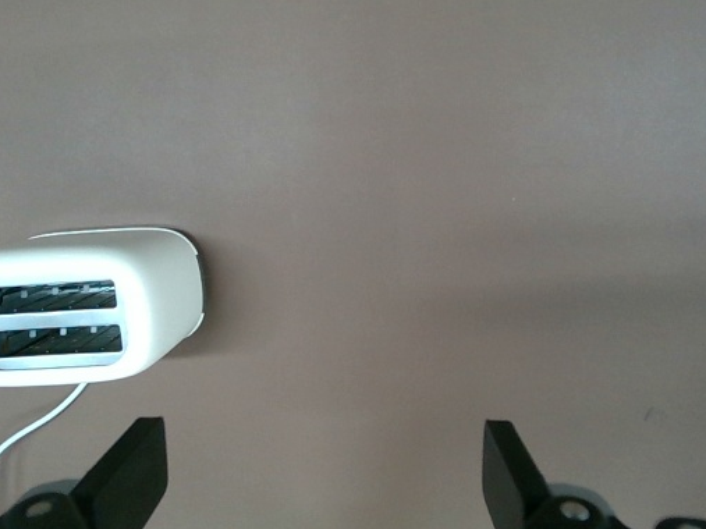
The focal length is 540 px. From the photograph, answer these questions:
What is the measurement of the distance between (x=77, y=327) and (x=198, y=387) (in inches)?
6.39

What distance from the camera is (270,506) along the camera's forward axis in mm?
691

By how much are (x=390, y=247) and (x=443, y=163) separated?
0.114m

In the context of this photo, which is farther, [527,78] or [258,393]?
[258,393]

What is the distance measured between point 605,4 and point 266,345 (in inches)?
21.58

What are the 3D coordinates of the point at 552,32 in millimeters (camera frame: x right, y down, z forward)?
(221, -258, 587)

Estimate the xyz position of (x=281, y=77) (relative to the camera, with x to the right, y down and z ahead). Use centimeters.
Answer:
(-8.0, -21.2, 60.3)

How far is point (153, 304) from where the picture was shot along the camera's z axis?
1.647ft

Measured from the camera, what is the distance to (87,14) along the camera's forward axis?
59.7 cm

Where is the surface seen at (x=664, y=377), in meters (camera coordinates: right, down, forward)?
(0.378, 0.138, 0.650)

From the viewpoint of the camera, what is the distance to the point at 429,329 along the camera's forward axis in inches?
25.48

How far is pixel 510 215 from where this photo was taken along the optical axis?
0.622 m

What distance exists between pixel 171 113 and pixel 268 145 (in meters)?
0.116

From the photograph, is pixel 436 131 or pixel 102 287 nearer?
pixel 102 287

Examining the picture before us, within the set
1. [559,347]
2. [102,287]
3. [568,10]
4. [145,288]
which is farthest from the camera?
[559,347]

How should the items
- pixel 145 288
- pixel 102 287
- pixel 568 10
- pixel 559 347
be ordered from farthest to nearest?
pixel 559 347 → pixel 568 10 → pixel 102 287 → pixel 145 288

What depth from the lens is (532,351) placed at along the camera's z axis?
649 mm

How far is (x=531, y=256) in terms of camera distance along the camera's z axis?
63.0 cm

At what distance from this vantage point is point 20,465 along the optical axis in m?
0.691

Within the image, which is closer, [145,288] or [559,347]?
[145,288]

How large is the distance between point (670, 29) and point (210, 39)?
513 millimetres

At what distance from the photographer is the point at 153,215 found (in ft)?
2.078

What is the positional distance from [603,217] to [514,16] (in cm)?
25.0
